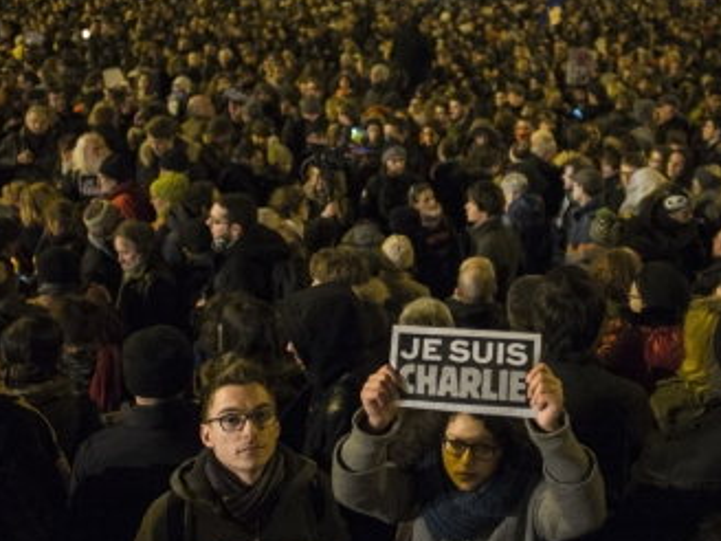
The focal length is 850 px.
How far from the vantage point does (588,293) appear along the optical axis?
3176mm

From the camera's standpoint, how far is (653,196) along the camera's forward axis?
6.04m

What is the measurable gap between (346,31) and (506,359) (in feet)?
57.6

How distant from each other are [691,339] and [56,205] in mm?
4275

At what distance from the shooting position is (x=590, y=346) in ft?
10.6

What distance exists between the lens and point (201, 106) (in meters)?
9.44

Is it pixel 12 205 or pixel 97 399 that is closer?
pixel 97 399

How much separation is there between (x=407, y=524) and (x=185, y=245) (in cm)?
354

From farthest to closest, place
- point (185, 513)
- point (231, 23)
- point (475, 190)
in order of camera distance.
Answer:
point (231, 23), point (475, 190), point (185, 513)

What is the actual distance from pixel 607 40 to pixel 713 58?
13.4 feet

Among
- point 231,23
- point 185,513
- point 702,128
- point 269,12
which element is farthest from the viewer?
point 269,12

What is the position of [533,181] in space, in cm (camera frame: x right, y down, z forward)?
(150, -77, 724)

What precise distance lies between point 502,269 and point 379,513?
347 centimetres

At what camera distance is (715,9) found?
23.4m

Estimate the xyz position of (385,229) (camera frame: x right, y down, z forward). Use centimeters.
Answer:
(23, -35, 731)

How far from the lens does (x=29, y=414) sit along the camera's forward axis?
336cm

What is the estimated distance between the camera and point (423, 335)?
2341 mm

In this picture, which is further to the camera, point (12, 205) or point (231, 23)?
point (231, 23)

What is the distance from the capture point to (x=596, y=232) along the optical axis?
5741mm

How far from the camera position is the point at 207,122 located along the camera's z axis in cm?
887

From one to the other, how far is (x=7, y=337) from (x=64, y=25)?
16.9 metres

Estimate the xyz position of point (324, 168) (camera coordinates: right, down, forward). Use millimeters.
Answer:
(-283, -834, 7029)

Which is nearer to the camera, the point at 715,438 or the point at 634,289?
the point at 715,438
